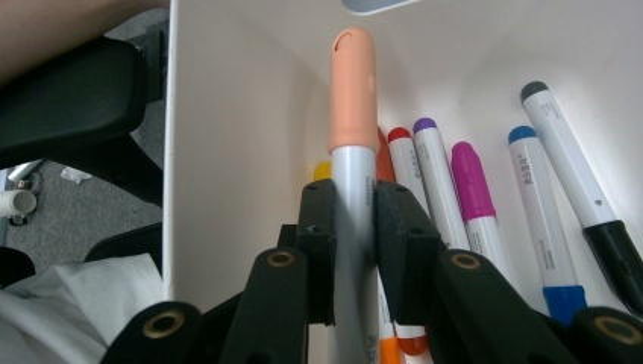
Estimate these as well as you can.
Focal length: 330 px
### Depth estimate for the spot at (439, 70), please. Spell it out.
nineteen centimetres

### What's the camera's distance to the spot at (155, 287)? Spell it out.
thirty-two centimetres

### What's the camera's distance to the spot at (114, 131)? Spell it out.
twenty-five centimetres

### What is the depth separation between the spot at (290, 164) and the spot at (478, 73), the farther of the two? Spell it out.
four centimetres

